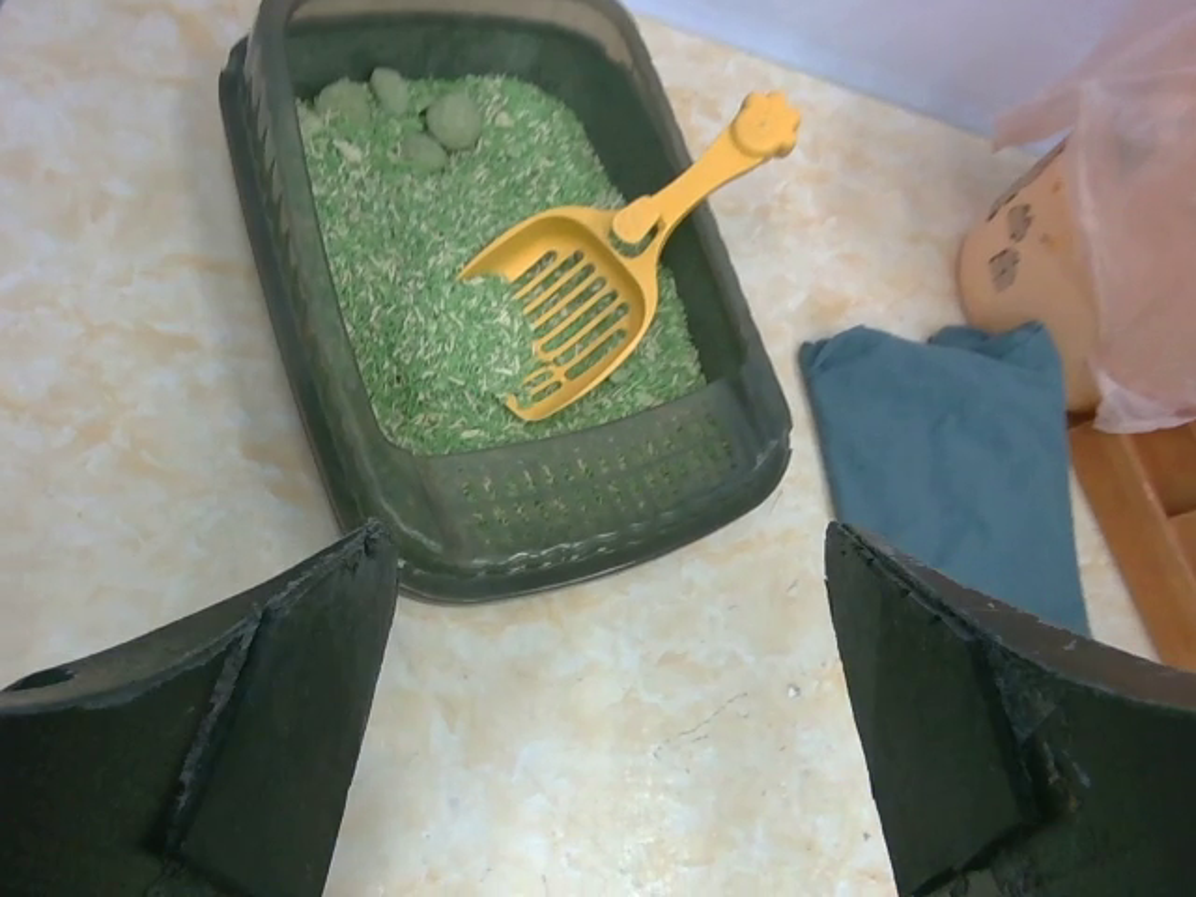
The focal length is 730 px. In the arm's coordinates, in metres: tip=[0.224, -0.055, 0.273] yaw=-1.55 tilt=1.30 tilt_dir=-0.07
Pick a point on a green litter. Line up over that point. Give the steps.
Green litter: pixel (441, 344)
Going straight down, the gripper lands at: (456, 682)
Offset right in the image ≈ -0.028 m
Offset up in the image ≈ 0.174 m
Image right, in the arm's axes = (cos(yaw), sin(yaw)) = (cos(-1.55), sin(-1.55)) = (0.021, -1.000)
Image up, in the arm's axes = (-sin(yaw), cos(yaw)) = (1.000, 0.021)
Move = offset right × image right + offset up × image up = -0.028 × (0.021, -1.000) + 0.174 × (1.000, 0.021) = (0.173, 0.032) m
New position = tip + move = (0.224, -0.055) + (0.173, 0.032) = (0.397, -0.023) m
Distance to move = √(0.173² + 0.032²) = 0.176 m
Lined up to begin with (within 0.02 m)? 0.176 ≥ 0.02, so no
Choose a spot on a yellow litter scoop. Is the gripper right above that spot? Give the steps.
Yellow litter scoop: pixel (580, 262)
Going straight down, the gripper lands at: (456, 682)
Offset right in the image ≈ 0.046 m
Offset up in the image ≈ 0.237 m
Image right, in the arm's axes = (cos(yaw), sin(yaw)) = (cos(-1.55), sin(-1.55)) = (0.021, -1.000)
Image up, in the arm's axes = (-sin(yaw), cos(yaw)) = (1.000, 0.021)
Move = offset right × image right + offset up × image up = 0.046 × (0.021, -1.000) + 0.237 × (1.000, 0.021) = (0.238, -0.041) m
New position = tip + move = (0.224, -0.055) + (0.238, -0.041) = (0.462, -0.096) m
Distance to move = √(0.238² + (-0.041)²) = 0.242 m
Lined up (within 0.02 m)? 0.242 ≥ 0.02, so no
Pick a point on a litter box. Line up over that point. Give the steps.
Litter box: pixel (520, 518)
Going straight down, the gripper lands at: (456, 682)
Offset right in the image ≈ 0.015 m
Offset up in the image ≈ 0.068 m
Image right, in the arm's axes = (cos(yaw), sin(yaw)) = (cos(-1.55), sin(-1.55)) = (0.021, -1.000)
Image up, in the arm's axes = (-sin(yaw), cos(yaw)) = (1.000, 0.021)
Move = offset right × image right + offset up × image up = 0.015 × (0.021, -1.000) + 0.068 × (1.000, 0.021) = (0.068, -0.014) m
New position = tip + move = (0.224, -0.055) + (0.068, -0.014) = (0.292, -0.069) m
Distance to move = √(0.068² + (-0.014)²) = 0.069 m
Lined up to begin with (within 0.02 m)? 0.069 ≥ 0.02, so no
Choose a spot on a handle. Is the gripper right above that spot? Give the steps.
Handle: pixel (761, 131)
Going straight down, the gripper lands at: (456, 682)
Offset right in the image ≈ 0.132 m
Offset up in the image ≈ 0.296 m
Image right, in the arm's axes = (cos(yaw), sin(yaw)) = (cos(-1.55), sin(-1.55)) = (0.021, -1.000)
Image up, in the arm's axes = (-sin(yaw), cos(yaw)) = (1.000, 0.021)
Move = offset right × image right + offset up × image up = 0.132 × (0.021, -1.000) + 0.296 × (1.000, 0.021) = (0.299, -0.126) m
New position = tip + move = (0.224, -0.055) + (0.299, -0.126) = (0.523, -0.181) m
Distance to move = √(0.299² + (-0.126)²) = 0.324 m
Lined up (within 0.02 m)? 0.324 ≥ 0.02, so no
